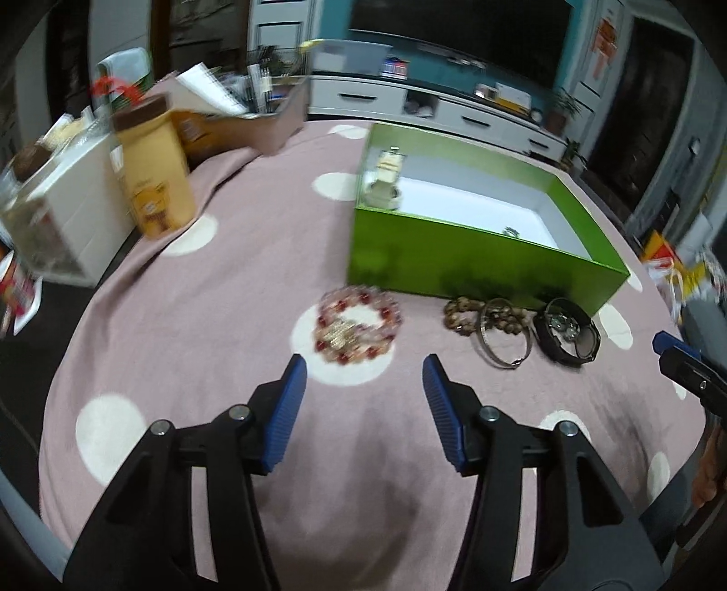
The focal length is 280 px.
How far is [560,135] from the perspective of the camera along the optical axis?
173.4cm

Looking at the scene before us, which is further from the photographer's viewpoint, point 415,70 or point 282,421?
point 415,70

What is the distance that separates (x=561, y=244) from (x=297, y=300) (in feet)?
1.10

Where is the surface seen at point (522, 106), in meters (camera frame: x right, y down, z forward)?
(1.301, -1.489, 1.648)

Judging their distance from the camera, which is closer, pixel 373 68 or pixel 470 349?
pixel 470 349

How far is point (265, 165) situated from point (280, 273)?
20.5cm

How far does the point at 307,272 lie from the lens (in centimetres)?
22.6

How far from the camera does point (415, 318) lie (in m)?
0.21

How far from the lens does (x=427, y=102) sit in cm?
158.8

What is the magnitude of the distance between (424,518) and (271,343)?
0.494 ft

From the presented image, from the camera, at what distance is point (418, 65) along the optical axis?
1.53 metres

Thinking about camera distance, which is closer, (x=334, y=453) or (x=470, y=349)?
(x=334, y=453)

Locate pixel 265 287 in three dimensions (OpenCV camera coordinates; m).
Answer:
(-0.077, 0.000, 0.210)

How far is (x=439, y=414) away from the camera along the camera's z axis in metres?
0.09

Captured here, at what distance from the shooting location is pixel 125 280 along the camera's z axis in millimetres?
177

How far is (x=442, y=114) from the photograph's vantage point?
1.57m

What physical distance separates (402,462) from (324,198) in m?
0.27

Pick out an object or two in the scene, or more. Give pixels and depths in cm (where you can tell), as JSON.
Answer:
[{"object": "red bead bracelet", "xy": [357, 329]}, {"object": "green box", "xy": [481, 259], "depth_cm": 19.0}, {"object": "yellow bear jar", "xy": [157, 175], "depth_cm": 18.8}, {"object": "metal bangle", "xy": [504, 333]}, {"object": "black watch", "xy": [566, 332], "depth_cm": 21.4}]
